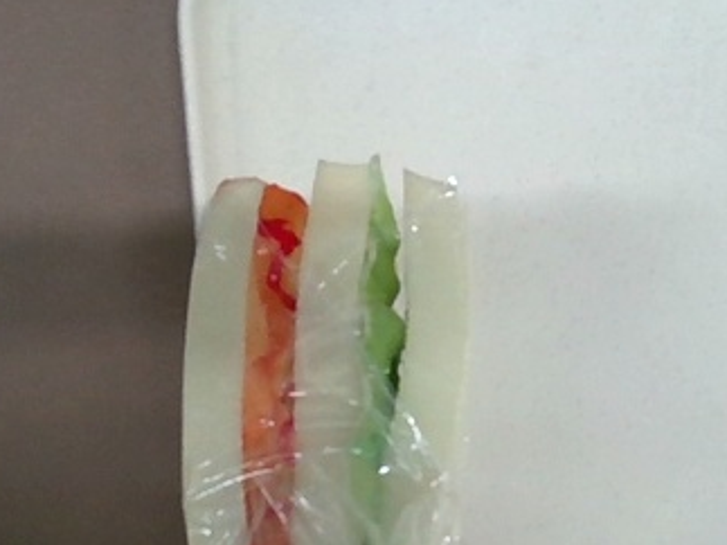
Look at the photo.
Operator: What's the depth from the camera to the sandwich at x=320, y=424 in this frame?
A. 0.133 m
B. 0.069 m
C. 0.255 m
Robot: A.
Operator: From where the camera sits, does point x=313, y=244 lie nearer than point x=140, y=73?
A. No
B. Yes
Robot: B.
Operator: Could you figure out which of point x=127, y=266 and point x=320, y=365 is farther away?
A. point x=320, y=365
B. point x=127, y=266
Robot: B.
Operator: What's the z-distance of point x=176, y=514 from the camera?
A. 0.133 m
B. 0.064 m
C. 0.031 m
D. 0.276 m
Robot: D.
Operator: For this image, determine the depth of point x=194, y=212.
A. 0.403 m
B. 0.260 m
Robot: B.
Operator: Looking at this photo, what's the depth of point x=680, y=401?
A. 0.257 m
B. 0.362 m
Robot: A.
